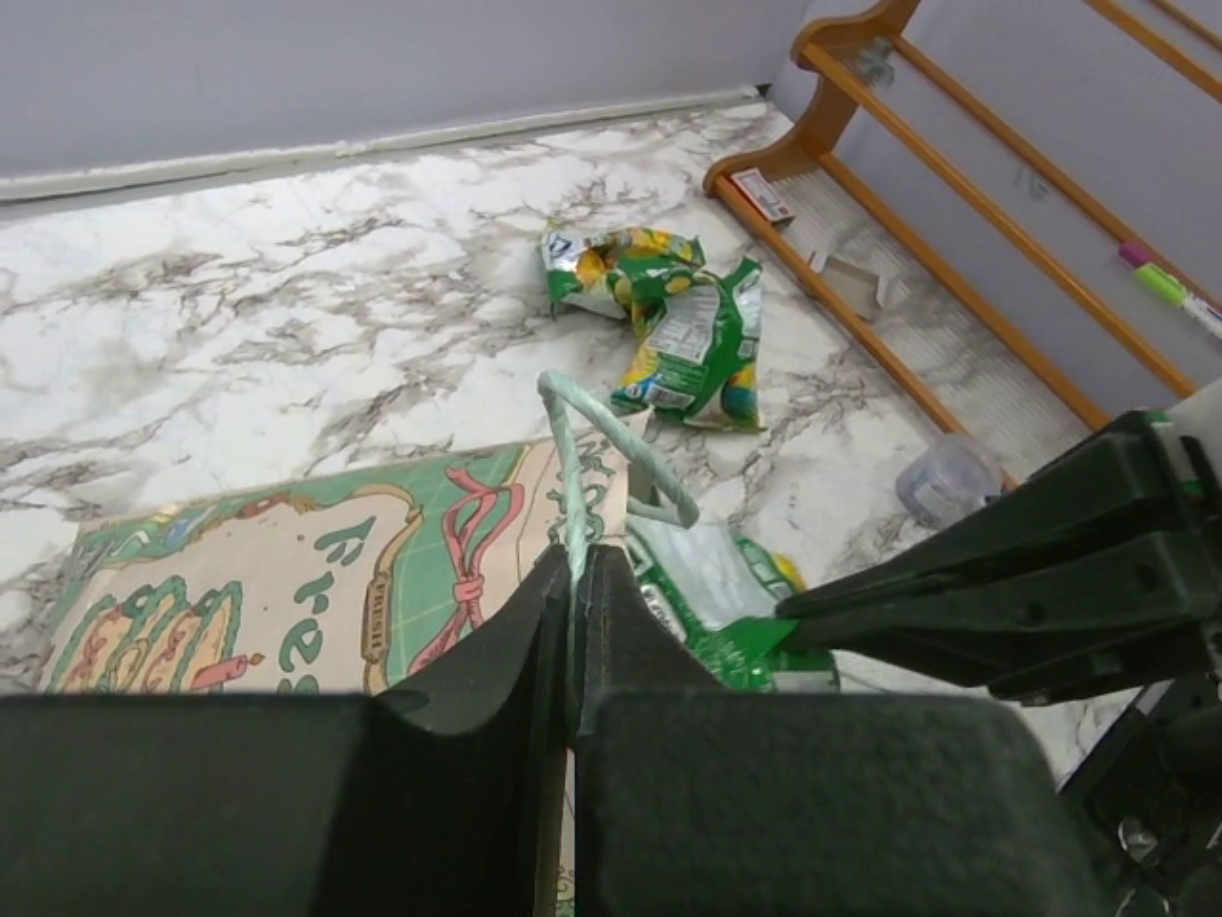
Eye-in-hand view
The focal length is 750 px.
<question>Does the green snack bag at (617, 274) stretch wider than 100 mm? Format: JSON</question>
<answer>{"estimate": false}</answer>
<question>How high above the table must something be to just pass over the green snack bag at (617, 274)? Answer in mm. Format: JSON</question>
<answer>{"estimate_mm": 91}</answer>
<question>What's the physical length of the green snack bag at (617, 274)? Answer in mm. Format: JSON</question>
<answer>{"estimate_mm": 109}</answer>
